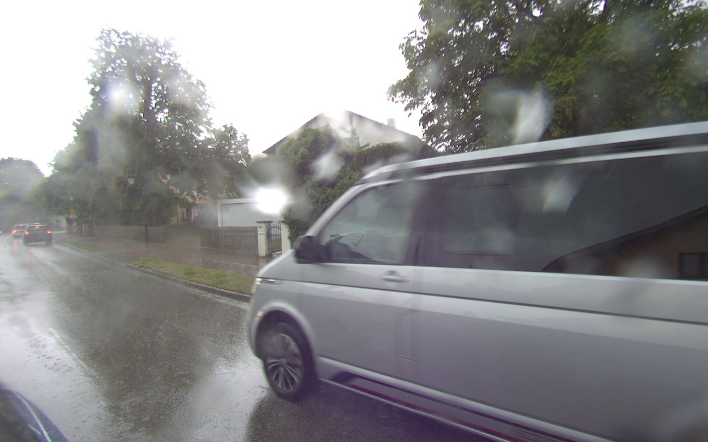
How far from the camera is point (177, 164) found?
29213mm

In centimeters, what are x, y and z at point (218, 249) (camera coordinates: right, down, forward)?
(-607, 124, 1776)

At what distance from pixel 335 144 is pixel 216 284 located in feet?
21.0

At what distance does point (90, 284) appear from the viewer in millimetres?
10566

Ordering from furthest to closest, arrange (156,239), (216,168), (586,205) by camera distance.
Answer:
(216,168) → (156,239) → (586,205)

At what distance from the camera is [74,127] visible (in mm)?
36662

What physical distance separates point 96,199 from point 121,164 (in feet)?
16.4

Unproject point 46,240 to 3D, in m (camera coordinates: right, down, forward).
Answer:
(-23.39, 1.40, 30.02)

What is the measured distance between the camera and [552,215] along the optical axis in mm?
2086

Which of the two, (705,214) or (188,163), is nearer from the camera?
(705,214)

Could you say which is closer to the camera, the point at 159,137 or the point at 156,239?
the point at 156,239

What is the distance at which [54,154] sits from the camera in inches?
2105

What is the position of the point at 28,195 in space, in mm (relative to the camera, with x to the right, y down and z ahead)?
(-64554, -4820, 78230)

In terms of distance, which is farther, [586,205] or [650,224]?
[586,205]

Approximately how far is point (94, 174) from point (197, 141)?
9.50 m

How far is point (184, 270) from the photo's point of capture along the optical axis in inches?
488

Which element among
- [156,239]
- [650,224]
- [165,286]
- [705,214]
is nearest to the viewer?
[705,214]

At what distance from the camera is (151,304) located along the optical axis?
2881 centimetres

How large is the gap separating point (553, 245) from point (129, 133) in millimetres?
32889

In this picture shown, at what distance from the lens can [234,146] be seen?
3218 cm

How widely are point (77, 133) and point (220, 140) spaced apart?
1600 centimetres

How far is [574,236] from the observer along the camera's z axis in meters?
2.05

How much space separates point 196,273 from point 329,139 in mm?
6098
